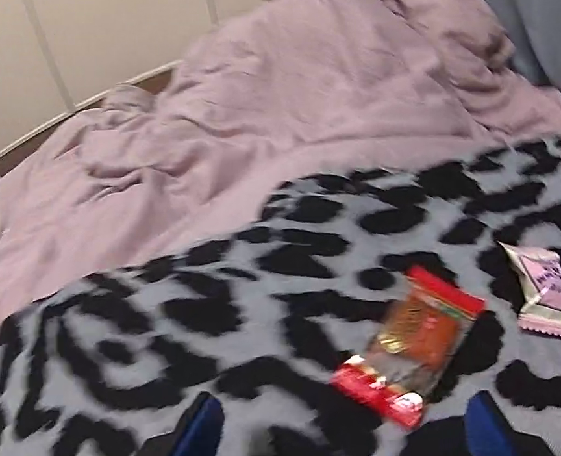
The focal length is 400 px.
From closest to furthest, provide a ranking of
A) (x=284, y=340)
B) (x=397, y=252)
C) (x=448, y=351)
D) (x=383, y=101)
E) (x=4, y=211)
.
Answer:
(x=448, y=351) < (x=284, y=340) < (x=397, y=252) < (x=383, y=101) < (x=4, y=211)

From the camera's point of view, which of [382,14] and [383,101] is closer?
[383,101]

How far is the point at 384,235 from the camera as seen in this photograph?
192 millimetres

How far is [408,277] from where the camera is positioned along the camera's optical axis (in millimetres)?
173

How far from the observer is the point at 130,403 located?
0.153 meters

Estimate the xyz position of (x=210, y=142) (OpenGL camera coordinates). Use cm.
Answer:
(-10.0, 12.1, -55.1)

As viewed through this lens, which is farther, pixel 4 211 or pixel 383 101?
pixel 4 211

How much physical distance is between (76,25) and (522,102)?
1059 millimetres

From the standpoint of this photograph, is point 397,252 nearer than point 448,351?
No

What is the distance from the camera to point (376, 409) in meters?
0.132

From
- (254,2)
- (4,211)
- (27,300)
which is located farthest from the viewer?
(254,2)

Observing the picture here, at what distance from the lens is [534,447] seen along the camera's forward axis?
2.59 inches

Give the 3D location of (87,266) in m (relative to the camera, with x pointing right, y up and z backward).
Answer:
(-0.232, -0.037, -0.440)

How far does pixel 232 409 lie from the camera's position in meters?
0.144

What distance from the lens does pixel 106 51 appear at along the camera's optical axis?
94.3 cm

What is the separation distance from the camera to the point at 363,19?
608mm

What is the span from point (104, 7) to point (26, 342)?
989mm

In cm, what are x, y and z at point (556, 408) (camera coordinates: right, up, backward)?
(10.4, -6.6, -11.3)

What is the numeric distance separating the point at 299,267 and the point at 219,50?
68.3cm

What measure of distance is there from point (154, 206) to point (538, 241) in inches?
17.16

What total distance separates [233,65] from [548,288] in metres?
0.668

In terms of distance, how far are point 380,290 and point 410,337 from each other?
32mm

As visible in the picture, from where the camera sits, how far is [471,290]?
0.161 metres
